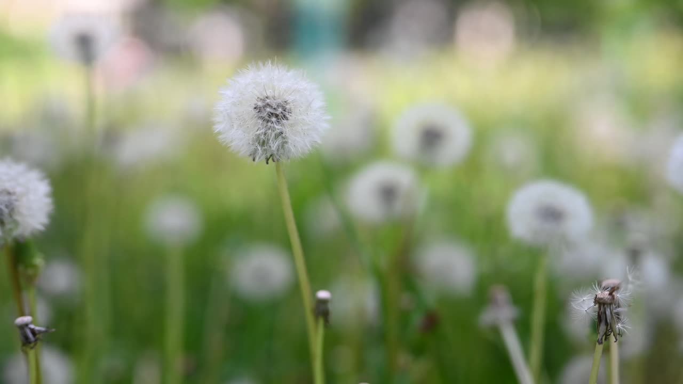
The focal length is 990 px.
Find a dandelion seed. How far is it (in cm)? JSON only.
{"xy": [270, 114], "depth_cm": 39.0}
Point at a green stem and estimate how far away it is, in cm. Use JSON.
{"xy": [297, 255], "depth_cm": 36.9}
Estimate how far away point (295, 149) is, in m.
0.380
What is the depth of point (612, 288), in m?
0.349
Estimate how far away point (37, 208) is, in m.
0.407
